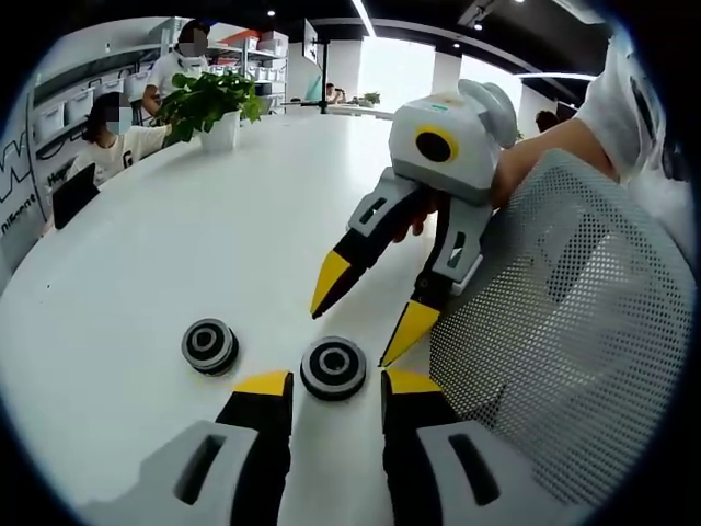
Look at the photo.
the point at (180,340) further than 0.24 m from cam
no
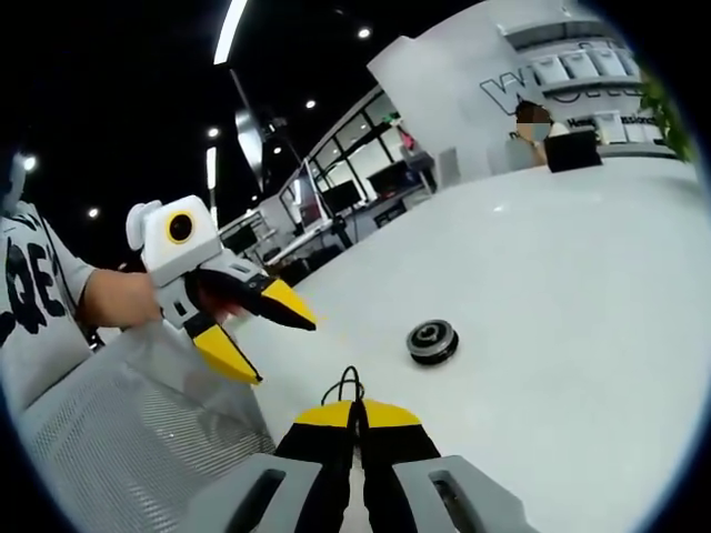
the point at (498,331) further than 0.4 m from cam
no
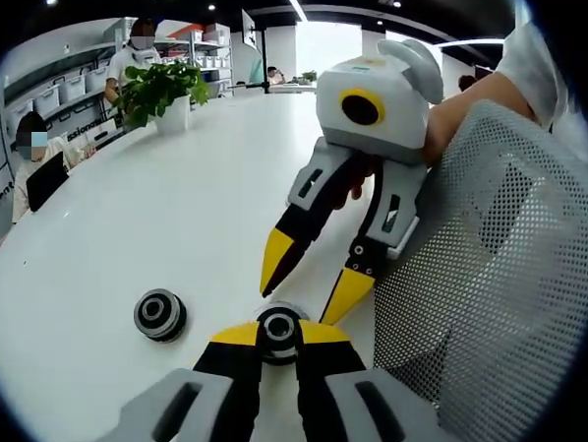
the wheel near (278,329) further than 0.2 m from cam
no
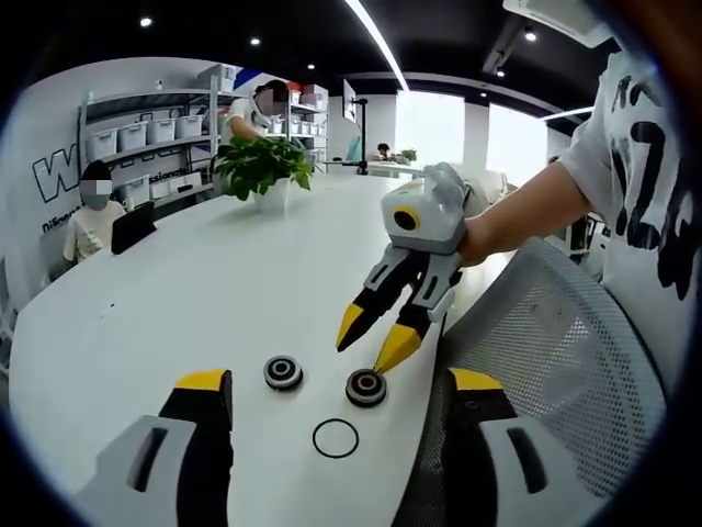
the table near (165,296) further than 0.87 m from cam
no
